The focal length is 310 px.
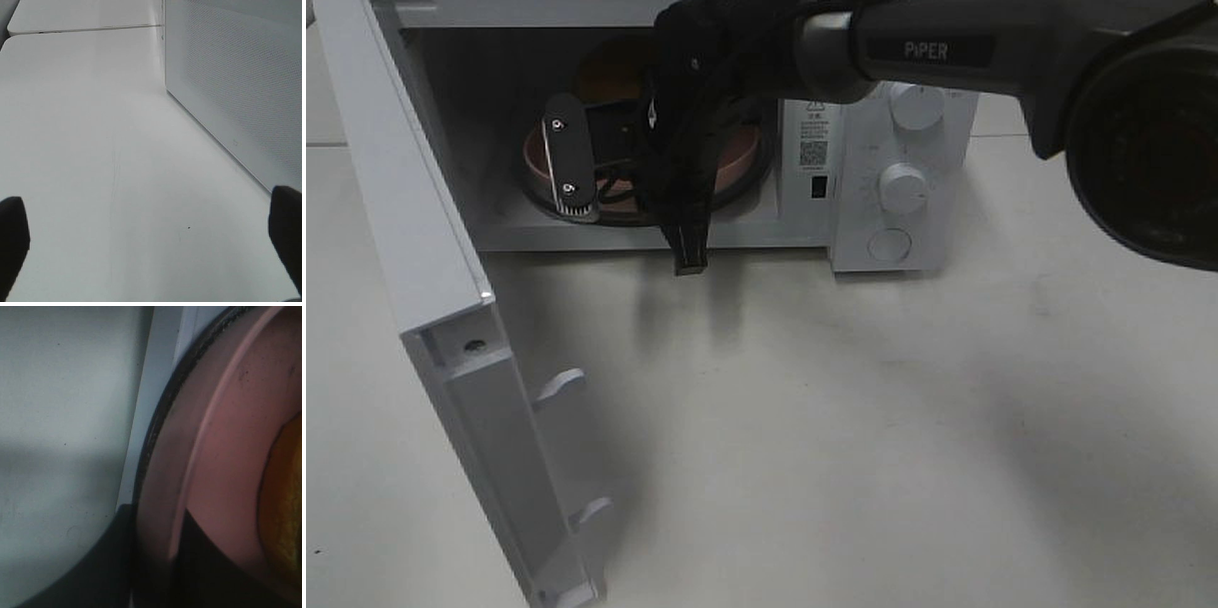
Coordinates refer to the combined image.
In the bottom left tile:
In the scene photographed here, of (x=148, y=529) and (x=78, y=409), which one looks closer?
(x=148, y=529)

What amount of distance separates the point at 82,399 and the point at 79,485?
0.164 feet

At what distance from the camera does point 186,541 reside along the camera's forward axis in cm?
8.9

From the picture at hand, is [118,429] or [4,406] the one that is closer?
[4,406]

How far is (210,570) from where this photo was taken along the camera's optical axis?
7.5 centimetres

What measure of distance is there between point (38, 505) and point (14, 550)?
0.089 feet

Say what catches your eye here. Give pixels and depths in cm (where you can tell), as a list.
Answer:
- burger [301, 507]: 14.3 cm
- round pink plate [231, 432]

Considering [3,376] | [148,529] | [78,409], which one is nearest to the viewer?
[148,529]

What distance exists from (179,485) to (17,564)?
0.14m

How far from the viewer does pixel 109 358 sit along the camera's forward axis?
0.18 m

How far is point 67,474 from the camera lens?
0.597 feet

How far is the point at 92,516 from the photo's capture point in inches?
7.68

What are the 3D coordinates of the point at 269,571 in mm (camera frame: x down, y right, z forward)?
(55, 57, 155)

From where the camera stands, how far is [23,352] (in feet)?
0.52

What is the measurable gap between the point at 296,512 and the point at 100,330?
13.8cm

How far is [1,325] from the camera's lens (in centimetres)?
15.1

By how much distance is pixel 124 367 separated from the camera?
0.614ft

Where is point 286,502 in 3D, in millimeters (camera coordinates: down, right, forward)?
(21, 62, 145)
